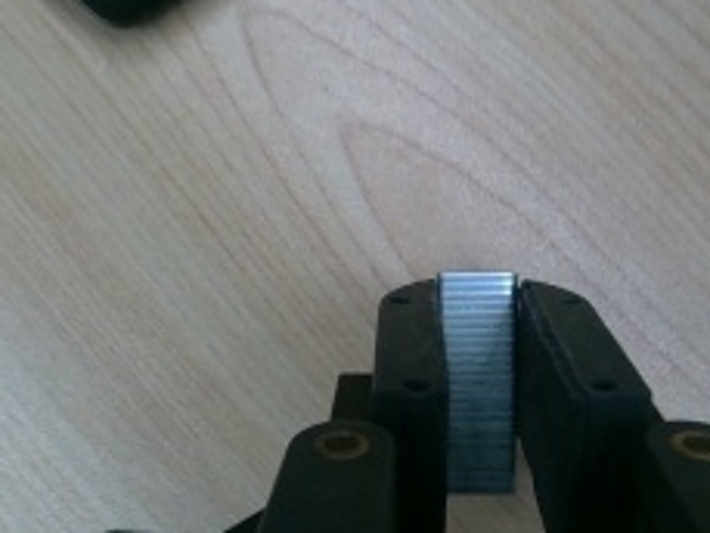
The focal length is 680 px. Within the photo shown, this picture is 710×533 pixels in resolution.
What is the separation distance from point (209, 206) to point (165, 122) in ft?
0.057

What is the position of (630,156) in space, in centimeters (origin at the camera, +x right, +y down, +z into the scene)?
(4.9, -1.9, 11.5)

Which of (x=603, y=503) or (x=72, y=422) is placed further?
(x=72, y=422)

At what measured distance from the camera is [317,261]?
0.120 m

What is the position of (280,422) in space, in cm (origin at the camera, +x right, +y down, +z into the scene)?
(-1.3, 2.7, 11.8)

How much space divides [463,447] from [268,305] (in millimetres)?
44

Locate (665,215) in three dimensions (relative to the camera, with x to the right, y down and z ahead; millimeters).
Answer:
(54, -9, 114)

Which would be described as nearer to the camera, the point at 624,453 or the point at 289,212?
the point at 624,453

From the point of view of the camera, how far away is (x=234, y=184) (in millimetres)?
123

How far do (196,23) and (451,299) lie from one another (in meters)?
0.069

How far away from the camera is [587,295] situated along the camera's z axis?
114 mm

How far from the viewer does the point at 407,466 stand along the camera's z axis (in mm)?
75

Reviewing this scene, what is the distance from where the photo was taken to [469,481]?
9.6cm

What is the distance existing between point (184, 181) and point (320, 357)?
0.131 feet

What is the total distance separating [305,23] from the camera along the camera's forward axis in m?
0.124

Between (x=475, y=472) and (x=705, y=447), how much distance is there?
35mm

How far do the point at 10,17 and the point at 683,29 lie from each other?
4.79 inches

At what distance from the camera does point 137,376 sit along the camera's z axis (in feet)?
0.397

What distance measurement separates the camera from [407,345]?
0.267 feet

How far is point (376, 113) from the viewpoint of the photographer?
4.78 inches

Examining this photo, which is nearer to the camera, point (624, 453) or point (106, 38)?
point (624, 453)
